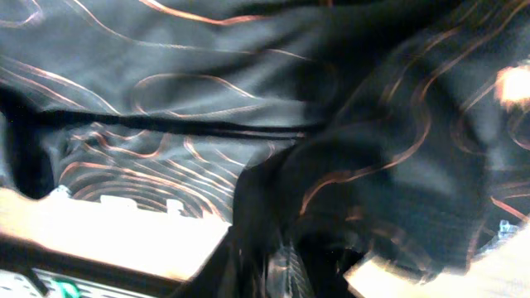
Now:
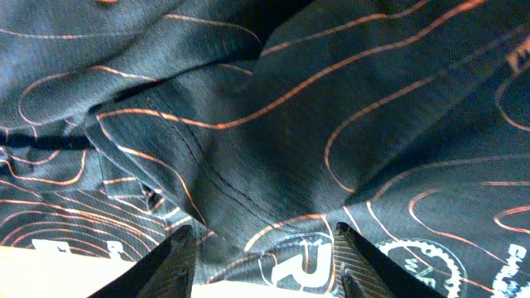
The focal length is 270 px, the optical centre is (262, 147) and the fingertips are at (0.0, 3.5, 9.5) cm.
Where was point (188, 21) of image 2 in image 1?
[289, 56]
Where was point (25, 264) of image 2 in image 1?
[89, 214]
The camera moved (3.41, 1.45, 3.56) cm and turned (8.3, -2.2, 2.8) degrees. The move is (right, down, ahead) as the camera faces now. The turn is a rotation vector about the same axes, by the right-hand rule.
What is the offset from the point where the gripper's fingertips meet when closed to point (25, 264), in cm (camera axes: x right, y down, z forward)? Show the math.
Same point in image 1: (89, 214)
Lens distortion: small
Without the rotation = (89, 214) rotated by (-8.3, 2.2, -2.8) degrees = (100, 264)
Parallax in x = 100 - 25 = 75 px
Pixels from centre = 100 - 262 = -162 px
Depth = (focal length * move right - pixels from centre * move ahead) / parallax = (270 * 3.41 - (-162) * 3.56) / 75 = (920.7 - (-576.72)) / 75 = 1497.42 / 75 = 20.0 cm
Right of the camera ≈ -17.8 cm
Down from the camera ≈ 8.8 cm
Offset = (right, down, depth) - fingertips = (-17.8, 8.8, 20.0) - (0.0, 3.5, 9.5) = (-17.8, 5.3, 10.5) cm
Would closing now pinch that exact spot? no
